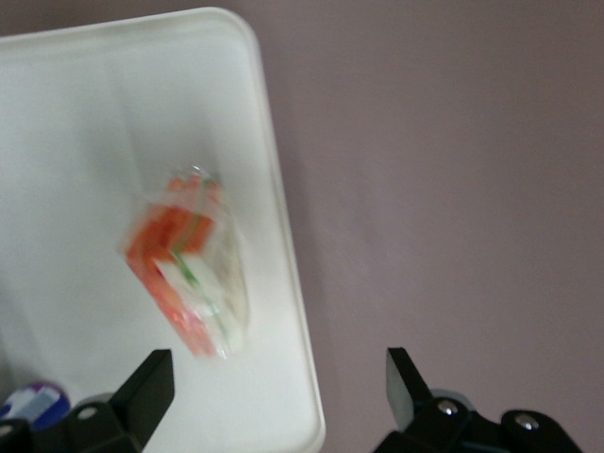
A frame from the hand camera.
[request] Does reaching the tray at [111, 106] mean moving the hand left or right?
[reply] left
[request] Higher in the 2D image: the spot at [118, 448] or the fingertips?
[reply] the fingertips
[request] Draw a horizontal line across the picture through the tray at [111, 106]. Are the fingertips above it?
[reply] no
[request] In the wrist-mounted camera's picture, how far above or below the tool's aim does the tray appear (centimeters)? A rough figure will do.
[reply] 13cm up
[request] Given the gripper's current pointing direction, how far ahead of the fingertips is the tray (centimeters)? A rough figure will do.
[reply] 15cm
